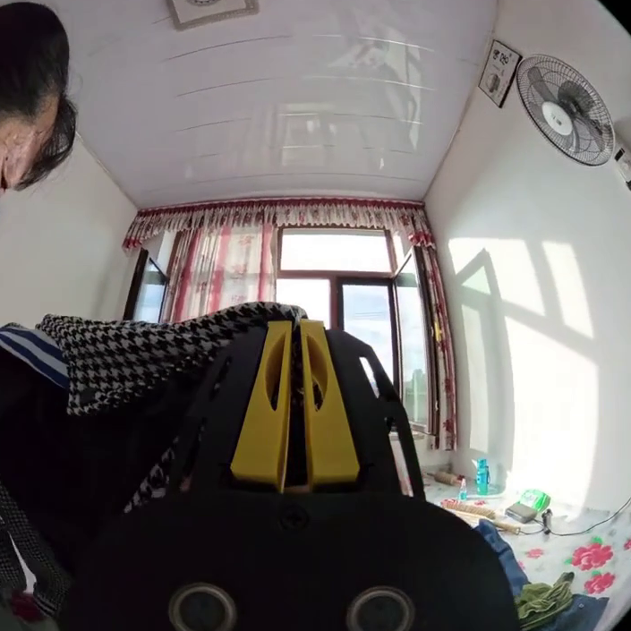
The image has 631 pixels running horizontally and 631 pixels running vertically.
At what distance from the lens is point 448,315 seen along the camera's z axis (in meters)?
2.539

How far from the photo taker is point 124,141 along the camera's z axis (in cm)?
173.0

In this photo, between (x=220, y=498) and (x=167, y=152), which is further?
(x=167, y=152)

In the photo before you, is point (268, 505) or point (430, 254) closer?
point (268, 505)

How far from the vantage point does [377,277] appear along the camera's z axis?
3.057 metres

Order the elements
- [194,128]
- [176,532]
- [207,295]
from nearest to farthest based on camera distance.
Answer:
[176,532] < [194,128] < [207,295]

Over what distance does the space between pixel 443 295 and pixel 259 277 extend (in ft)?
6.616

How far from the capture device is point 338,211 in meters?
2.913

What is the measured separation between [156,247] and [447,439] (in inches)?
153.00

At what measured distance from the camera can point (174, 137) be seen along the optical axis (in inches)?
73.76

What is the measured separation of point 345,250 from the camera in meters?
3.126

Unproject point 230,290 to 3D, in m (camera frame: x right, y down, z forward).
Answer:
(-0.915, -0.276, 2.615)

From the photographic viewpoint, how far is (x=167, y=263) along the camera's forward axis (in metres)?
2.650

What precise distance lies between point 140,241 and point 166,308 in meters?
0.984

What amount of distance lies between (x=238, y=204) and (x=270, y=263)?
917mm

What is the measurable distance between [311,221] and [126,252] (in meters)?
2.335

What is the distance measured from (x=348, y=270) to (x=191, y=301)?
1.863 meters

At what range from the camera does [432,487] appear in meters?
1.908

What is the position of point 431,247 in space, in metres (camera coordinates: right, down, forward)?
(1.356, -0.783, 2.728)

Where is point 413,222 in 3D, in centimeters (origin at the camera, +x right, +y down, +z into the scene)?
(119.0, -111.4, 283.7)

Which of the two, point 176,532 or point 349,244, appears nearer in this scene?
point 176,532

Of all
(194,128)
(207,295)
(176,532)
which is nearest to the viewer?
(176,532)

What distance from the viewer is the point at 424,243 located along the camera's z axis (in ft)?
8.927
